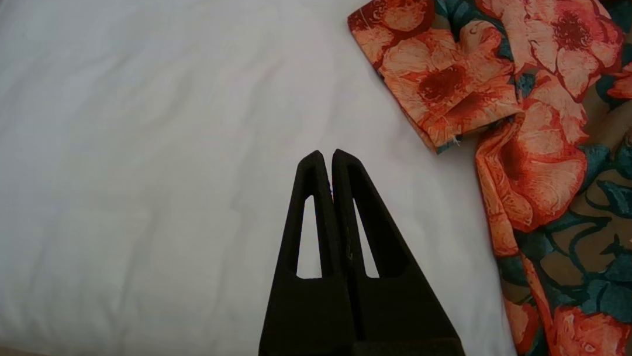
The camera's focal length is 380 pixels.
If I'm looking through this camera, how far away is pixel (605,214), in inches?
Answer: Around 11.1 inches
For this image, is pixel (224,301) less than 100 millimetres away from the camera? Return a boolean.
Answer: False
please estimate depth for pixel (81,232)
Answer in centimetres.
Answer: Around 27.3 centimetres
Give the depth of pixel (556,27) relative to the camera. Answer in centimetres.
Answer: Around 33.8 centimetres
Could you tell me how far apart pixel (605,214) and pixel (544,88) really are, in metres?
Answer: Around 0.106 metres
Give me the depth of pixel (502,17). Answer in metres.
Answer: Around 0.331 metres
